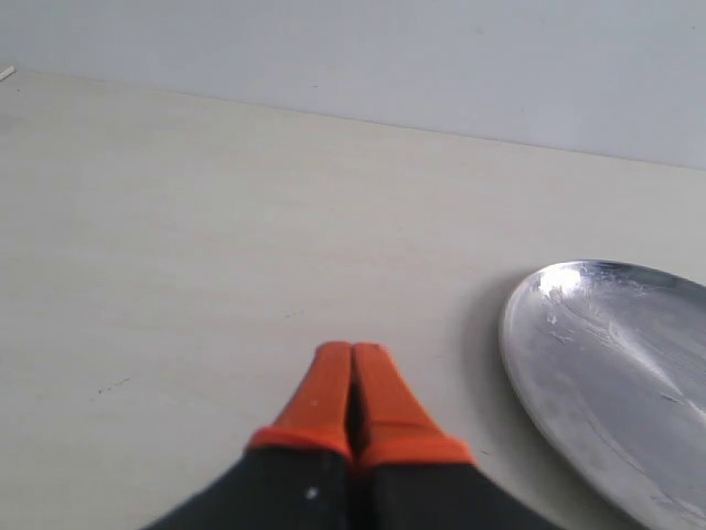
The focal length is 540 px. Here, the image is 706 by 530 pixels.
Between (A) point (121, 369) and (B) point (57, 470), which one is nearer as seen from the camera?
(B) point (57, 470)

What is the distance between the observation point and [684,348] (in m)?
0.381

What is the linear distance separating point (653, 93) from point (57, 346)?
0.637 m

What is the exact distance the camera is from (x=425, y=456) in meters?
0.075

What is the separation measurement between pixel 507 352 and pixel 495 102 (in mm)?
371

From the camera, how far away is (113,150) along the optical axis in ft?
1.656

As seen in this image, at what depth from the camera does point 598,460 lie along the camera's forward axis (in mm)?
298

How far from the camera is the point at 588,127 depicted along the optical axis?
649 mm

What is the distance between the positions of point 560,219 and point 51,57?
566 millimetres

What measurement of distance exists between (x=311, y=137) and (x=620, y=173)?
36.0 cm

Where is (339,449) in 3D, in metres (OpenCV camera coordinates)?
(-0.002, 0.029, 0.077)

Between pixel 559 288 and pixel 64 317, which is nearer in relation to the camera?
pixel 64 317

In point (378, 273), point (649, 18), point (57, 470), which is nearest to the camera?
point (57, 470)

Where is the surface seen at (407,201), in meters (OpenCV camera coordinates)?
(0.053, -0.037, 0.511)

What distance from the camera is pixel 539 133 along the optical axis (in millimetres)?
654

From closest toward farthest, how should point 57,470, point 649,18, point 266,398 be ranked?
point 57,470
point 266,398
point 649,18

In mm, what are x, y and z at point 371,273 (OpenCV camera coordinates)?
(15, 25, 412)

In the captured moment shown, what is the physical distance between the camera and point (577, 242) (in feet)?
1.623

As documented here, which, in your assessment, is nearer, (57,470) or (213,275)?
(57,470)

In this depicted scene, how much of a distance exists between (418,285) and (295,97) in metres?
0.319

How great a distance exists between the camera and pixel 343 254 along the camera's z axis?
42.6 cm

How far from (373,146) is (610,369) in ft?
1.112

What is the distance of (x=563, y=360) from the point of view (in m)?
0.357
